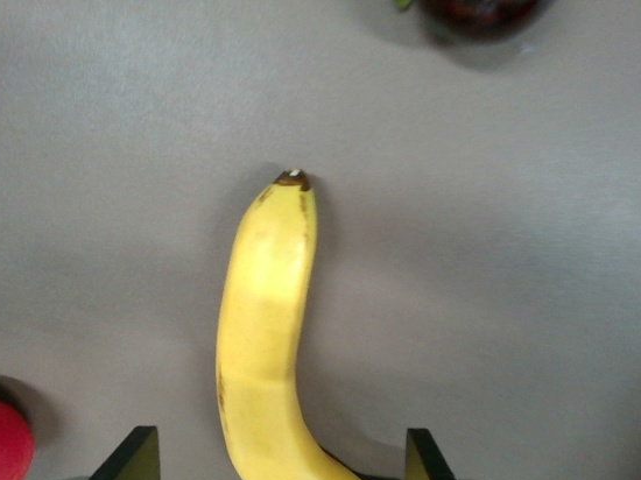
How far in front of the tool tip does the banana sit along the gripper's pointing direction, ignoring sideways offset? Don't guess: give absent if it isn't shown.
The banana: 0.036 m.
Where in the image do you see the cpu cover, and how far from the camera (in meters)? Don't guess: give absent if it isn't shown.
absent
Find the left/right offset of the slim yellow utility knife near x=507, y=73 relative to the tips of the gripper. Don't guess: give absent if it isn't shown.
absent
